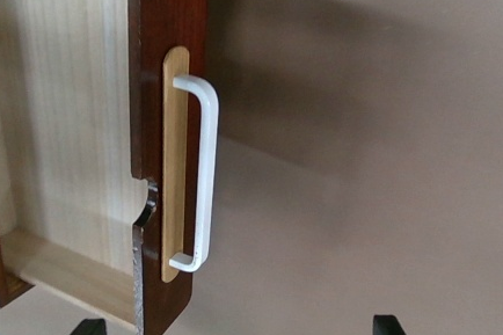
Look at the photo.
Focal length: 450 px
**Question:** how far forward along the gripper's axis is the white bar handle at [205, 173] relative to the finger tips
(Unit: cm) Number only.
**Answer:** 17.9

**Question:** What planar move lines the claw up with the white bar handle at [205, 173], no forward motion, in cm? Number only. Use signs: + is left and down.
**Answer:** [+3.5, -1.2]

